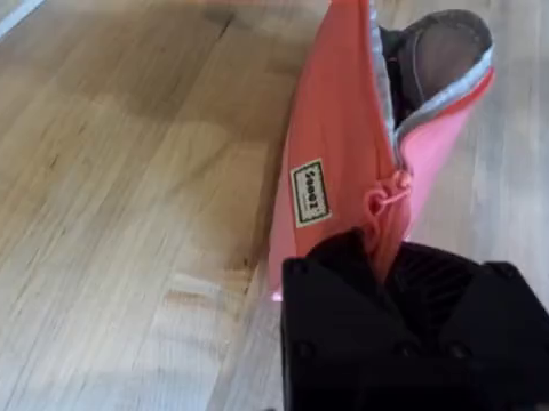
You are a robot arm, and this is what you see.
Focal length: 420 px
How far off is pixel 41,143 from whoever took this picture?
27.6 cm.
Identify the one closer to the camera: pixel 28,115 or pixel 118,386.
Pixel 118,386.
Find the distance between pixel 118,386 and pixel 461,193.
26.8 cm.
